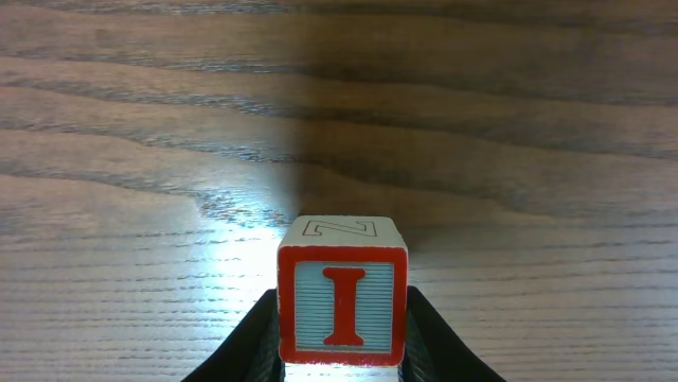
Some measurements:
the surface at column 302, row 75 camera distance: 4 inches
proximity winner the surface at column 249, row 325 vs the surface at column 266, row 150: The surface at column 249, row 325
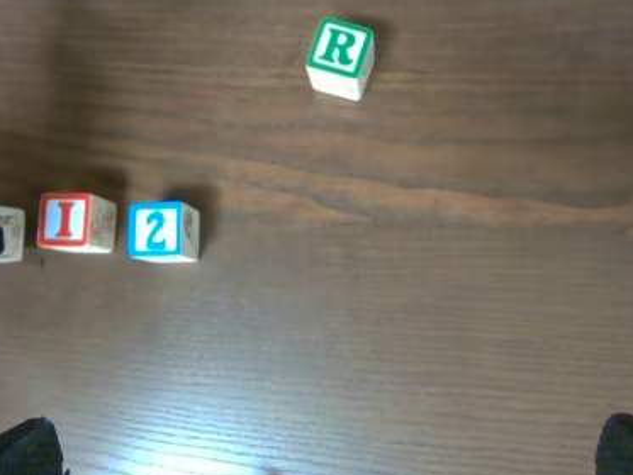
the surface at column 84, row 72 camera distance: 14 inches
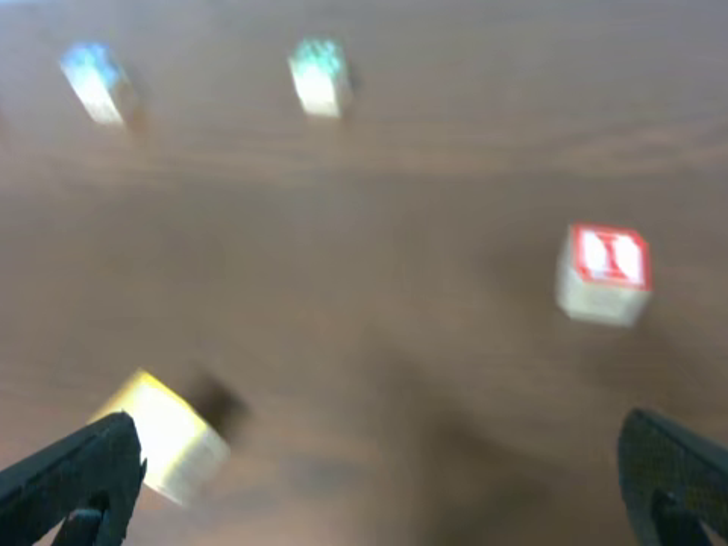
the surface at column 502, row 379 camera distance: 9 inches
